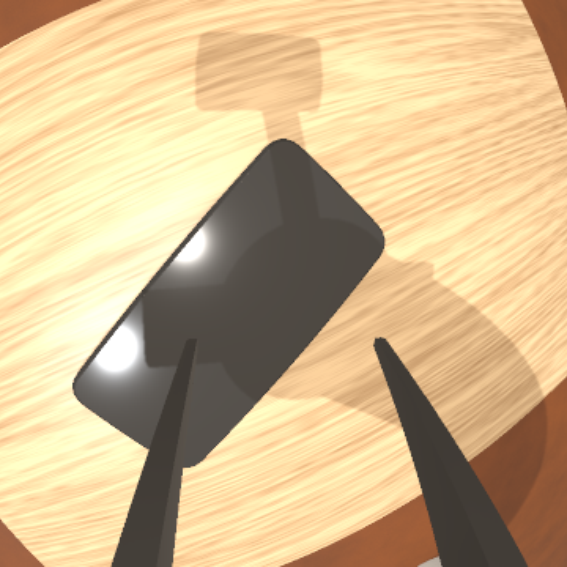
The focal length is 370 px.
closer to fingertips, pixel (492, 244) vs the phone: phone
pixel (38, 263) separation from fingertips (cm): 11.3
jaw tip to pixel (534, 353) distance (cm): 21.2
